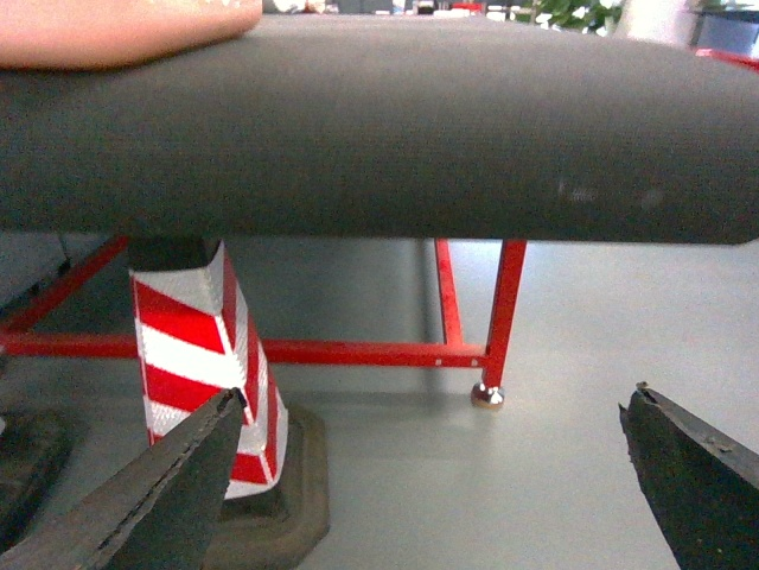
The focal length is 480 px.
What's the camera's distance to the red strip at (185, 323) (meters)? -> Somewhere near 0.672 m.
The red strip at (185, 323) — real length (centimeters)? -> Maybe 12.4 cm.
